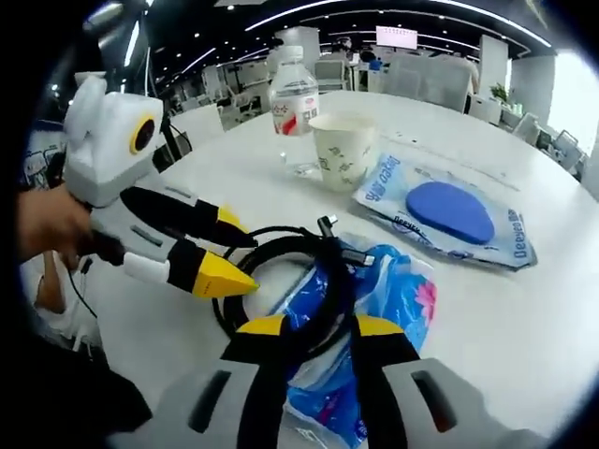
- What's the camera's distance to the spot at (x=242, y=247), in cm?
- Approximately 17.0 centimeters.
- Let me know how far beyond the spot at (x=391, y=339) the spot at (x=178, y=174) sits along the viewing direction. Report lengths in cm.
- Approximately 28.9 centimeters.
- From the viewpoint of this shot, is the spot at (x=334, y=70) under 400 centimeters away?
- Yes.
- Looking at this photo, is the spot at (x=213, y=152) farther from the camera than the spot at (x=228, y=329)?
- Yes.
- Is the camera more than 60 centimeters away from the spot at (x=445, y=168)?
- No.
